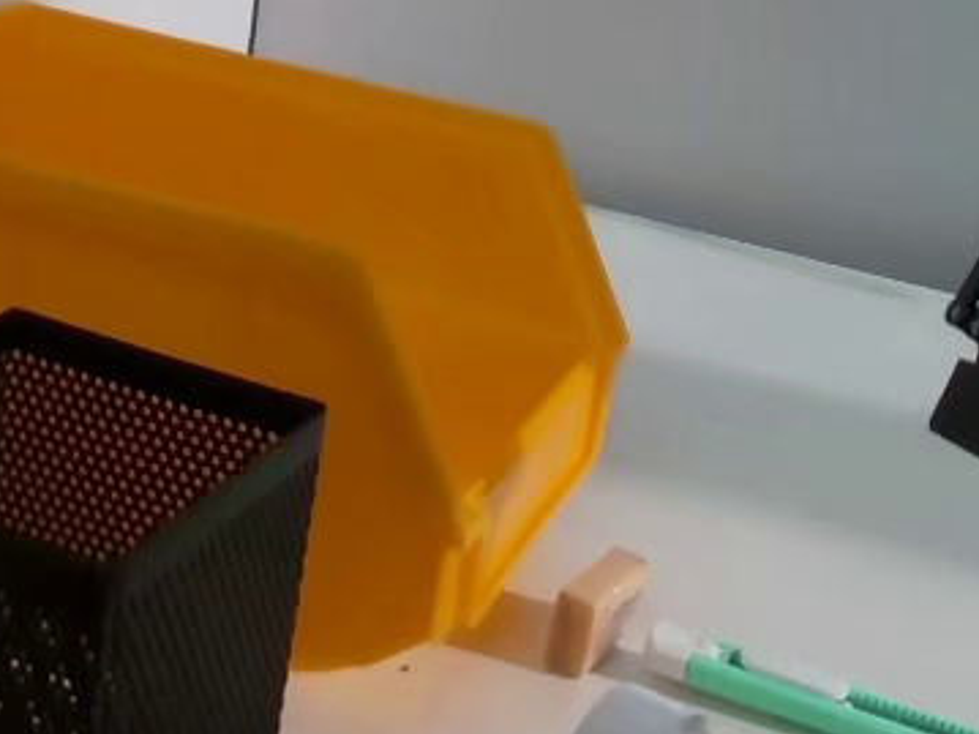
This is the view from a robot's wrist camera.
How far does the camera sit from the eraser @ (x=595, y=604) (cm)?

42.8

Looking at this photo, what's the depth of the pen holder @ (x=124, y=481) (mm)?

331

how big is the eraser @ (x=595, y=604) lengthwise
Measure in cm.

3.7

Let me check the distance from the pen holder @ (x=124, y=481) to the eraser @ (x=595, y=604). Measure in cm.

14.4

